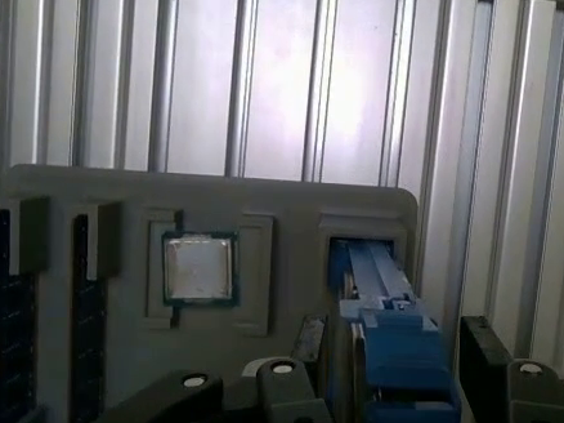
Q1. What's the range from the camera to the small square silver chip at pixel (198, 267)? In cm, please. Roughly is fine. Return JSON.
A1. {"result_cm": 24}

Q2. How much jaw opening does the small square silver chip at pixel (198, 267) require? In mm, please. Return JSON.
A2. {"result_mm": 35}

